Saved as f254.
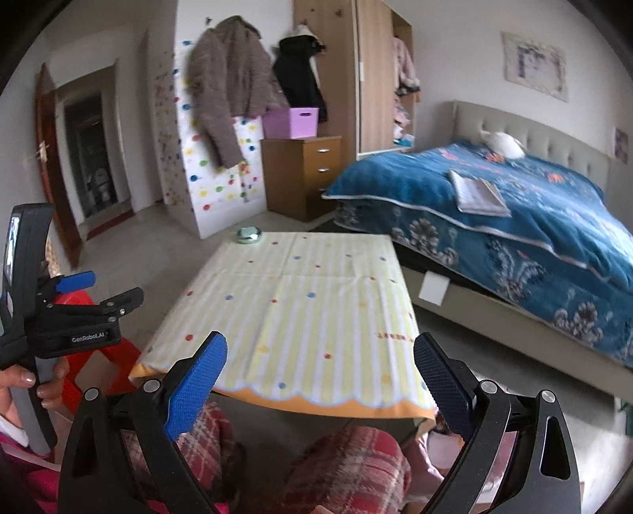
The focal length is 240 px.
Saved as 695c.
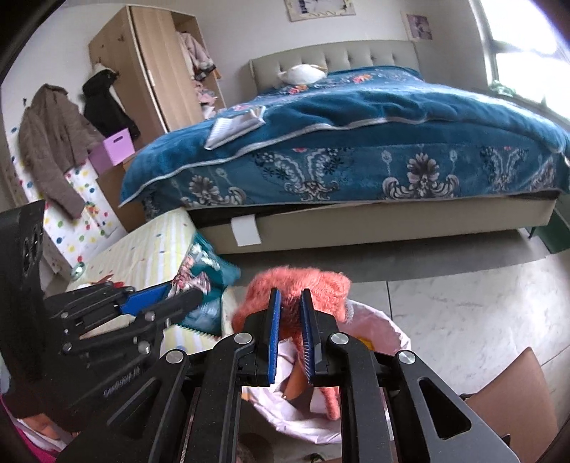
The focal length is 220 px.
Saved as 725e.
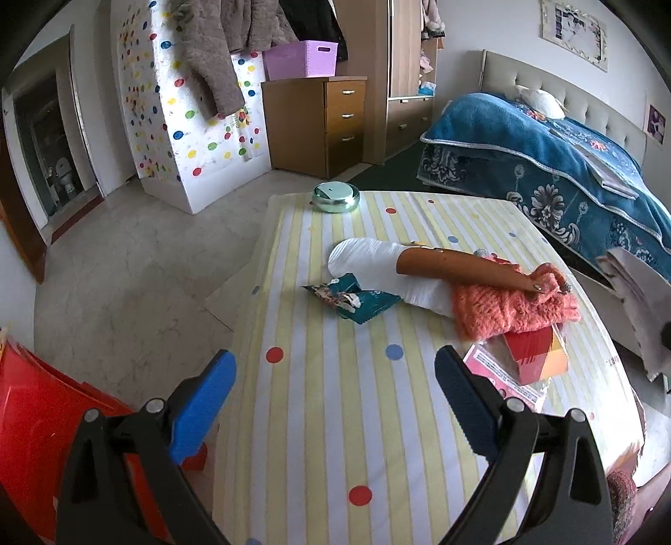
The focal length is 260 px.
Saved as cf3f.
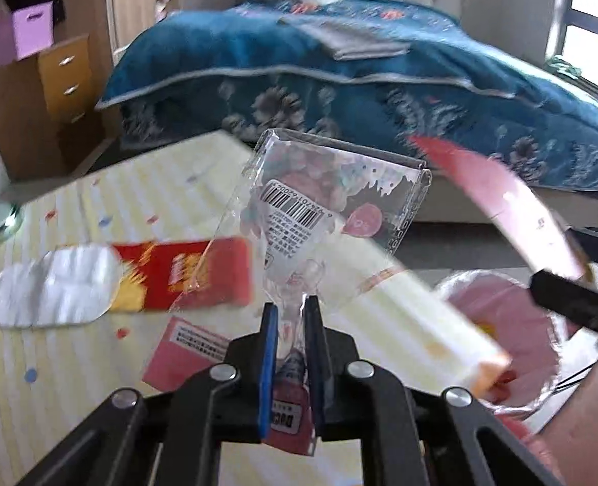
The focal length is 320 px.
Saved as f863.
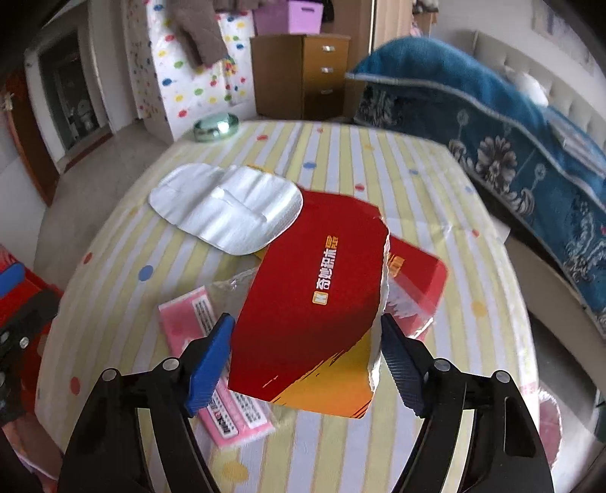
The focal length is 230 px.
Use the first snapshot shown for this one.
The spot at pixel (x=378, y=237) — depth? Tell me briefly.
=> Somewhere near 26.0 inches.
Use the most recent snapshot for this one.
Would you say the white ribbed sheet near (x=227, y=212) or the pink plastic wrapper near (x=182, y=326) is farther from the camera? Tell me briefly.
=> That's the white ribbed sheet.
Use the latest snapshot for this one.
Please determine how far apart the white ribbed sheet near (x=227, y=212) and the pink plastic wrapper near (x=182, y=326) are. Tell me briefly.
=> Around 3.5 inches.
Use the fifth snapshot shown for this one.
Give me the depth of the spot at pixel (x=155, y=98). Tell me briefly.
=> 35.8 inches or so.
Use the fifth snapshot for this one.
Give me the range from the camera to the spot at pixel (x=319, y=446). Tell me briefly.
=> The spot at pixel (x=319, y=446) sits about 3.6 inches away.
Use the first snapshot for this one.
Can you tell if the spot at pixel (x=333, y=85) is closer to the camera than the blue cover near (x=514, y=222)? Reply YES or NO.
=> NO.
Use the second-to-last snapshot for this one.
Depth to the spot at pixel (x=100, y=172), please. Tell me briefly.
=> Estimated at 15.0 inches.
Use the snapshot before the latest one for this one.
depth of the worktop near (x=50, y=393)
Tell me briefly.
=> Depth: 6.4 inches.
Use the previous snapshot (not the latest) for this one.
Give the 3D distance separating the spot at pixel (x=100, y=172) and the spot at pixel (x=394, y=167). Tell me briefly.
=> Best guess: 16.4 inches.
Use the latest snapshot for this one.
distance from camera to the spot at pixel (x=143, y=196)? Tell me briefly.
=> The depth is 8.4 inches.
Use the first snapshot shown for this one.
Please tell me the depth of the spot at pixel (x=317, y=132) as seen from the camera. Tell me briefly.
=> Looks like 66.2 inches.
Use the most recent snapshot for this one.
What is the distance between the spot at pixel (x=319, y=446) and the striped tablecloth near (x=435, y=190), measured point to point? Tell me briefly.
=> The distance is about 10.0 inches.
